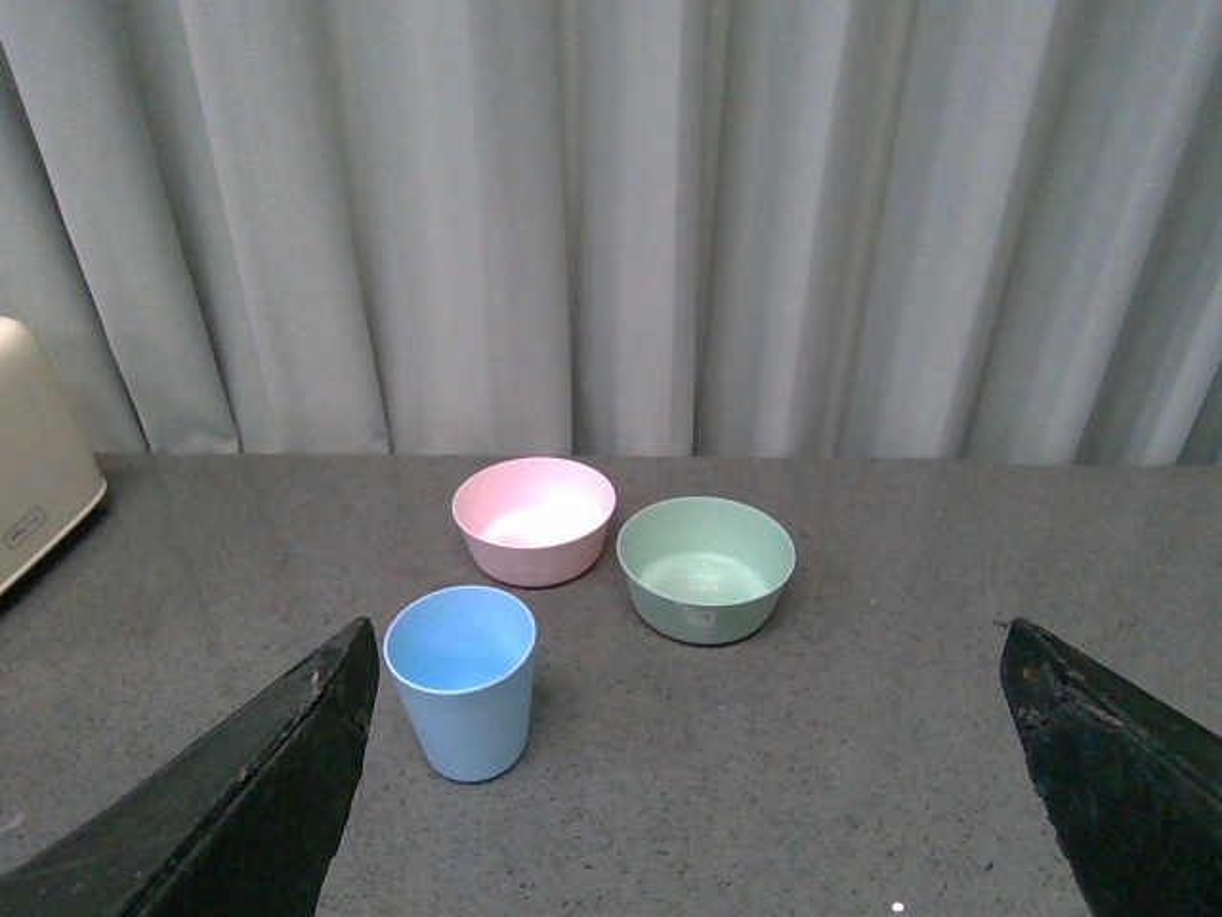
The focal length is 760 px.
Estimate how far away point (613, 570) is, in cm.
56.5
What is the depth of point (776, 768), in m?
0.413
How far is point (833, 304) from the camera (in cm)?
67.4
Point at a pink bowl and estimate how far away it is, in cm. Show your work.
Position in the image: (531, 516)
Edge pixels: (455, 521), (608, 521)
Span in pixels = 608 - 455 = 153 px
Physical span ≈ 11.4 cm
Distance = focal length * physical span / span in pixels = 760 * 11.4 / 153 = 56.6 cm
